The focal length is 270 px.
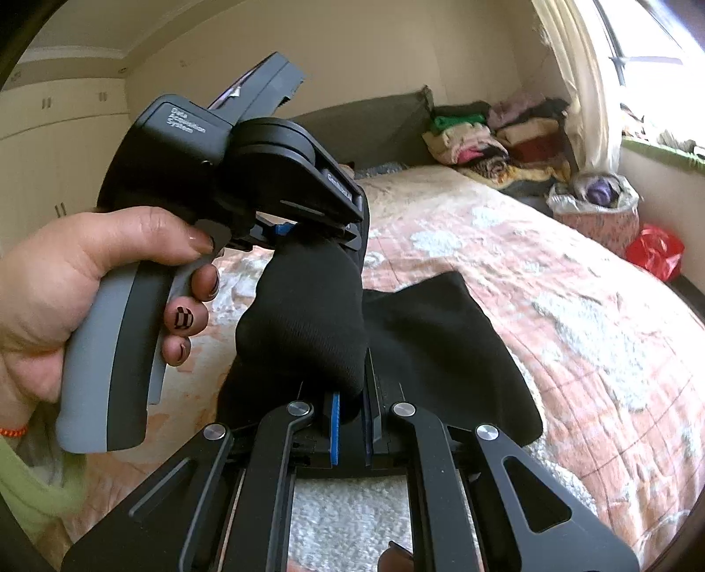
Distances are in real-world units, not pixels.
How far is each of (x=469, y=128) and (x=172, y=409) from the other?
5.744 ft

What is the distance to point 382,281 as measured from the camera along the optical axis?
39.4cm

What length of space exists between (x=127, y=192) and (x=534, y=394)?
0.863 ft

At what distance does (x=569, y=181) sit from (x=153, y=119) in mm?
1792

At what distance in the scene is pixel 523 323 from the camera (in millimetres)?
237

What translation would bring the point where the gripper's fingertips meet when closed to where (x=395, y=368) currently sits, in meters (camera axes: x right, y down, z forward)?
(0.035, 0.026, 0.077)

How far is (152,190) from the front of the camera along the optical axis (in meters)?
0.07

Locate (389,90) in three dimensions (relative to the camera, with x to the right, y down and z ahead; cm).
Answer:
(31.4, -160.3, 173.6)

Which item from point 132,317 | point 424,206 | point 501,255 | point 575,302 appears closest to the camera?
point 132,317

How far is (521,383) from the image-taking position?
14.9 centimetres

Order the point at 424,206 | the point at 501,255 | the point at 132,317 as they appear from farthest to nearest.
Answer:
1. the point at 424,206
2. the point at 501,255
3. the point at 132,317

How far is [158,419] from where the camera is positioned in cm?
22.0

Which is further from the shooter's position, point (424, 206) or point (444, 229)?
point (424, 206)

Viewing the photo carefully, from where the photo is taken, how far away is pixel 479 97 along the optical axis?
168.3 cm

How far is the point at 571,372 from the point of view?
0.16 metres

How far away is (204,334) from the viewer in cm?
37.1

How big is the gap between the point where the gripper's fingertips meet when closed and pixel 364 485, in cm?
9.5

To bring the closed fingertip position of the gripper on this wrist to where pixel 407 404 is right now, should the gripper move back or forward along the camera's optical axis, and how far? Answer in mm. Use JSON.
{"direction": "back", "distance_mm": 48}

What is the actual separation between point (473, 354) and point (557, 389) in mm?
81

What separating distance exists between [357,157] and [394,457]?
6.647ft

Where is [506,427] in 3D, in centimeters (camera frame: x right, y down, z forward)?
(10.1, 9.0, 13.6)

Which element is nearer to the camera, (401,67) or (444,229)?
(444,229)

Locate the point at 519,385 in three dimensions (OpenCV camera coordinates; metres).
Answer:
(0.114, 0.065, 0.148)

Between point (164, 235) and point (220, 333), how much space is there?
1.073ft

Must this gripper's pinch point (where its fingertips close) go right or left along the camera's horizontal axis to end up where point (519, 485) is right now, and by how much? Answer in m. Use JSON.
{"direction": "right", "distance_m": 0.043}

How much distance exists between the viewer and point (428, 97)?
1.61 m

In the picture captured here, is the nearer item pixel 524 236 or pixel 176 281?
pixel 176 281
